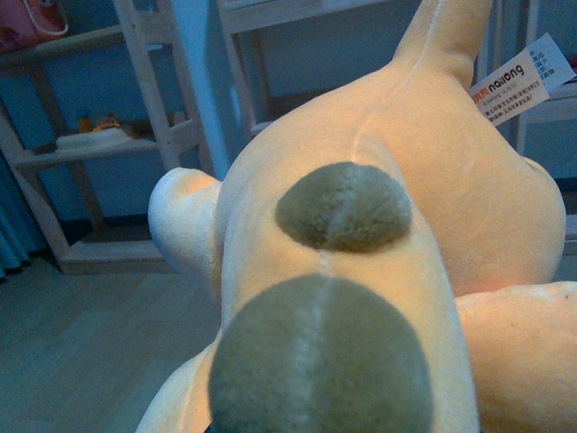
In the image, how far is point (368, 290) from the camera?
65 millimetres

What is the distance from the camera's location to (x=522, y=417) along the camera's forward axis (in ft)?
0.265

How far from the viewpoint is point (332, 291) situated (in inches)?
2.49

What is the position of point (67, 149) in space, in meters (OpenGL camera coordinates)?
(-0.733, 0.235, -1.177)

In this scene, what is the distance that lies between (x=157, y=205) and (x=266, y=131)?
0.202ft

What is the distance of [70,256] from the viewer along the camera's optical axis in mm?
1409

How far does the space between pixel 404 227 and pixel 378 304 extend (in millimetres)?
16

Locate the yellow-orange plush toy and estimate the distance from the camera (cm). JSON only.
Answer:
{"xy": [379, 244], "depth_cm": 6.6}

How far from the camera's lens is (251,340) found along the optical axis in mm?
63

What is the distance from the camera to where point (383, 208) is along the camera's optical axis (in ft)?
0.214

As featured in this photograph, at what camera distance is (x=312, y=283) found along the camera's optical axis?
6.5 centimetres

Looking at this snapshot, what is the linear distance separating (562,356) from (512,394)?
0.045 feet

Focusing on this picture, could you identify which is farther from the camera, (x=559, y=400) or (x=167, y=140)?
(x=167, y=140)

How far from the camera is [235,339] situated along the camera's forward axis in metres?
0.065

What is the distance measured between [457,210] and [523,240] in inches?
0.97

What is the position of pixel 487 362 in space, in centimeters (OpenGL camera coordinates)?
(4.7, -3.4, -8.5)

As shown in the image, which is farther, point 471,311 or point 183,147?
point 183,147

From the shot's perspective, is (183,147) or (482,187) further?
(183,147)
